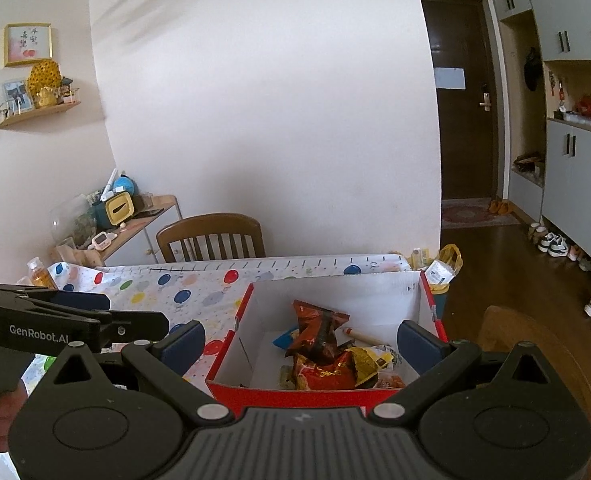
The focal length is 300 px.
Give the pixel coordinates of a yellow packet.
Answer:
[371, 359]

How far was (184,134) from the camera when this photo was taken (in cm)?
127.0

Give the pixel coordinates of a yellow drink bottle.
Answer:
(40, 275)

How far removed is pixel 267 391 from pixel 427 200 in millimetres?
1181

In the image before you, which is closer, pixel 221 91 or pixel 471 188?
pixel 221 91

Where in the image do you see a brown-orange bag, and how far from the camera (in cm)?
[319, 325], 38.7 cm

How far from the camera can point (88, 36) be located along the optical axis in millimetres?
1032

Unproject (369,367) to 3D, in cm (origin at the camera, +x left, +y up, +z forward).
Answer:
(-9.0, -15.6, 33.9)

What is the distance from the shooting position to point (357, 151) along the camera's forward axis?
3.909 feet

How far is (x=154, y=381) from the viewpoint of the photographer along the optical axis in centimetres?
6.4

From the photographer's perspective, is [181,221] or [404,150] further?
[404,150]

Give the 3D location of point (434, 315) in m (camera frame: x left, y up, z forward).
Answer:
(-0.171, -0.092, 0.334)

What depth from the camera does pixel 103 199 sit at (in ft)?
3.848

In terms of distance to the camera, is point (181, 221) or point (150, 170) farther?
point (150, 170)

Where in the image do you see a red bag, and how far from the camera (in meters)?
(325,375), 0.324 meters

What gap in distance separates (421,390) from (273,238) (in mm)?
1382

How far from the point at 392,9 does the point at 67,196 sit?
157.3 centimetres

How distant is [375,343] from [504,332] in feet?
0.755

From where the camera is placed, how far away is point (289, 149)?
4.053ft

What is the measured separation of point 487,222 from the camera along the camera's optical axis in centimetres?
221.7

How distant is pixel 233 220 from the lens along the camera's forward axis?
40.14 inches
